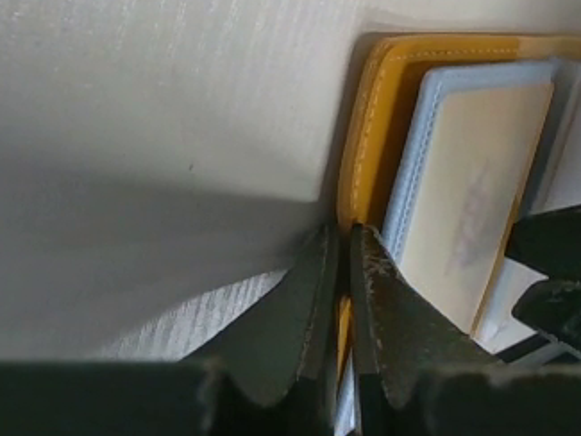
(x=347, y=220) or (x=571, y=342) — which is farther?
(x=571, y=342)

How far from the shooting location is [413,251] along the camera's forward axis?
170 millimetres

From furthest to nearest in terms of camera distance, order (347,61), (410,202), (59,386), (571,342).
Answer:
(571,342) → (410,202) → (347,61) → (59,386)

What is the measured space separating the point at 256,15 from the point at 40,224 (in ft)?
0.15

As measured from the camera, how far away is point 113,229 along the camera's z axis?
0.374ft

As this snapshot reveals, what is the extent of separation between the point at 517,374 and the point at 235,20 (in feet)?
0.30

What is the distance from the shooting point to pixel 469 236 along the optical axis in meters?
0.19

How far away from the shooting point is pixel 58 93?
0.315 feet

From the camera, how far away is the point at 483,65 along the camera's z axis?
15.7 cm

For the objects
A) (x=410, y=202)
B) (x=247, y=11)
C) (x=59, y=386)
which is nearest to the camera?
(x=59, y=386)

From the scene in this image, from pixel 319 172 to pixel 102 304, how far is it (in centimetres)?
5.0

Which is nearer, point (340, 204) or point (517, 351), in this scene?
point (340, 204)

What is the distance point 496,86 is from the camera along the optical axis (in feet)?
0.53

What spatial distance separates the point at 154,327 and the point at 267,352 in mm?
56

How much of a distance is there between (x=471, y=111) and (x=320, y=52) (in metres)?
0.05

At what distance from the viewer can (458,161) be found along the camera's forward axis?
166mm

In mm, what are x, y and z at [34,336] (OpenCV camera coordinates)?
(-40, 18, 113)

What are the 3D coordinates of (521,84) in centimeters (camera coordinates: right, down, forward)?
(5.9, -3.4, 17.1)

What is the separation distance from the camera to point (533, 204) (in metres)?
0.21

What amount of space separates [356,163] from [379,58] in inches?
0.88

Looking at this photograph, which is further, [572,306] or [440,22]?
[572,306]

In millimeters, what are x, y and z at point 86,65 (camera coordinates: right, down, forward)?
(-28, -21, 97)

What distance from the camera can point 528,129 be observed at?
187 mm
